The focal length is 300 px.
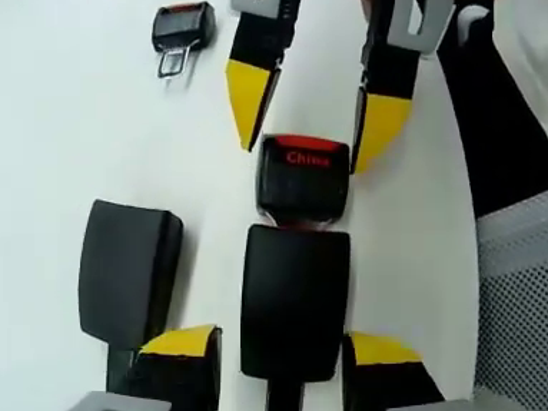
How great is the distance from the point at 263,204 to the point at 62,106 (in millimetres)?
193

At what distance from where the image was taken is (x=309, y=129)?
195mm

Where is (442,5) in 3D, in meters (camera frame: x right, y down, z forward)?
(0.072, -0.083, 0.092)

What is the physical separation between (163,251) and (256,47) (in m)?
0.106

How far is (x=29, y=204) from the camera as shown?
168 mm

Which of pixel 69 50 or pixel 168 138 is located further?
pixel 69 50

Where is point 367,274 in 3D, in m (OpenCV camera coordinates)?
(0.053, 0.040, 0.165)

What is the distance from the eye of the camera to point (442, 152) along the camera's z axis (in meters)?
0.193

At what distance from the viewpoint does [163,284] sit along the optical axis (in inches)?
5.70

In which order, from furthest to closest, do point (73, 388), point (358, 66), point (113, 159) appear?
point (358, 66) > point (113, 159) > point (73, 388)

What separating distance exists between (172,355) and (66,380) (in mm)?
123

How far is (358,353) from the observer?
90mm

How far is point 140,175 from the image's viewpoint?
7.06 inches

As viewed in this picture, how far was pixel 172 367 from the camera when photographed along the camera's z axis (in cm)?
7.8

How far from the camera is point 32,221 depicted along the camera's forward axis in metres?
0.164

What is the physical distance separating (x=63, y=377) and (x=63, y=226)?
99mm

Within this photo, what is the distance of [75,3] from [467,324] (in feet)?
1.648

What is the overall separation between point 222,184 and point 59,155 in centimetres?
13.0

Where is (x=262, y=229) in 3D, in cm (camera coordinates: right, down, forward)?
(-0.5, 1.1, 14.1)

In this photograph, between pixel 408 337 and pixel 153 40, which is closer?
pixel 408 337

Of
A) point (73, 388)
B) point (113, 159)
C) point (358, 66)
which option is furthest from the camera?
point (358, 66)

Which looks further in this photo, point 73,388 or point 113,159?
point 113,159

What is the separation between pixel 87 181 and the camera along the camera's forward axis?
0.177 m
